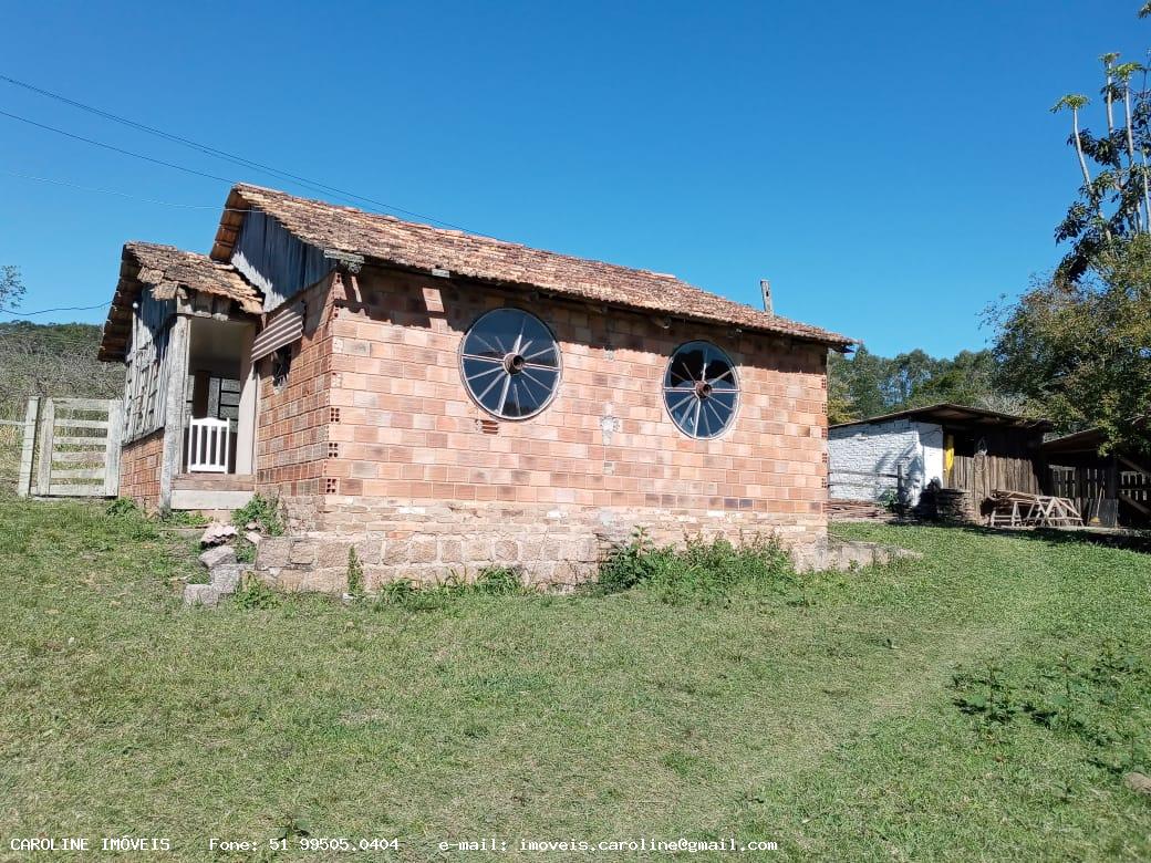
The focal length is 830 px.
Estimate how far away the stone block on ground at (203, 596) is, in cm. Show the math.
Edge pixels: (182, 594), (220, 596)
Physical size ≈ 38.0 cm
Size in pixels = √((220 - 182)² + (596 - 594)²) = 38 px
Depth = focal length · physical size / size in pixels = 830 · 38.0 / 38 = 830.0 cm
